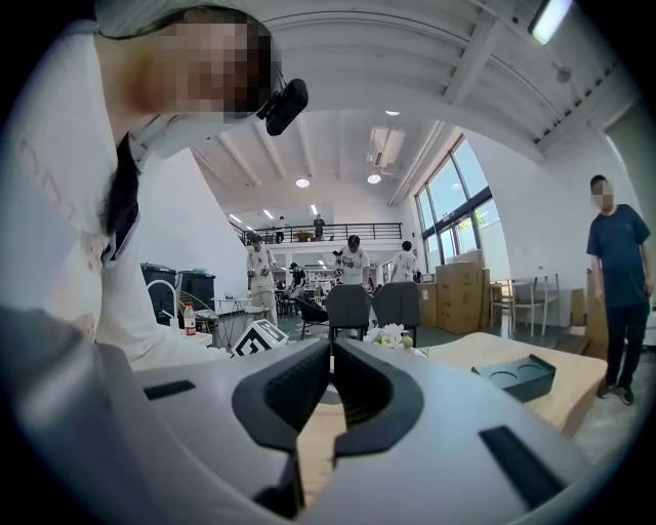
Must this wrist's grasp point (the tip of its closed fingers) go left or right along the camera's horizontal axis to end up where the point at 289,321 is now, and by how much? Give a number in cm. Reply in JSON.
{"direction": "left", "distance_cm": 95.4}

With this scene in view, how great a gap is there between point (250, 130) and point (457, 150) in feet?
19.979

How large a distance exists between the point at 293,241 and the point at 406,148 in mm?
5692

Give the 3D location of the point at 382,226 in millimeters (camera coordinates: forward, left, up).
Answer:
(6458, -2291, 1537)

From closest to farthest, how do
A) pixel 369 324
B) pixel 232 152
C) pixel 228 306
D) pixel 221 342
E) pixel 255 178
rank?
pixel 369 324 < pixel 221 342 < pixel 228 306 < pixel 232 152 < pixel 255 178

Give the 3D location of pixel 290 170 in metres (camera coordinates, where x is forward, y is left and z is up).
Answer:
(5.589, 1.601, 3.644)

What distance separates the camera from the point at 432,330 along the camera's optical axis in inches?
87.63

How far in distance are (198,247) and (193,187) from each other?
1.280 meters

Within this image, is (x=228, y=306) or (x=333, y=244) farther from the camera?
(x=333, y=244)

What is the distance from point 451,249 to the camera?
403.9 cm

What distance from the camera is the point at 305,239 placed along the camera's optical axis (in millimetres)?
6671

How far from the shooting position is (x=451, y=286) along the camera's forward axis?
206.2cm

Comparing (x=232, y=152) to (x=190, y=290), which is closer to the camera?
(x=190, y=290)

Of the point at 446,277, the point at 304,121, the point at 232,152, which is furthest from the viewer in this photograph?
the point at 232,152

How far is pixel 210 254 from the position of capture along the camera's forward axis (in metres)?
2.922

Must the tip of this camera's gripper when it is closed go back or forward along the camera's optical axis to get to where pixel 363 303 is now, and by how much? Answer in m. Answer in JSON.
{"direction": "forward", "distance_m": 1.318}

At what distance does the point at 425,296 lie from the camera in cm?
262.5

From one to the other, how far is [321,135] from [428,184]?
13.323 feet

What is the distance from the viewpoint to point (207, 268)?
276.8 cm

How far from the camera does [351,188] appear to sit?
634.2 cm

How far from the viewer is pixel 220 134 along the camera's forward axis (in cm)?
333.5

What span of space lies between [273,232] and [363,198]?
432.8cm

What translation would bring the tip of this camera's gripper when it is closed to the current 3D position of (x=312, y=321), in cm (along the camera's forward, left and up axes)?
(181.4, 23.1, -73.1)

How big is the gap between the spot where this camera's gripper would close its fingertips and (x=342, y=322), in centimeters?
144.3

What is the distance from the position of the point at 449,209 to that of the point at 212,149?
26.220 ft

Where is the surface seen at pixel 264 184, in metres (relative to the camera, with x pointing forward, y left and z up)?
(6.162, 2.916, 3.444)
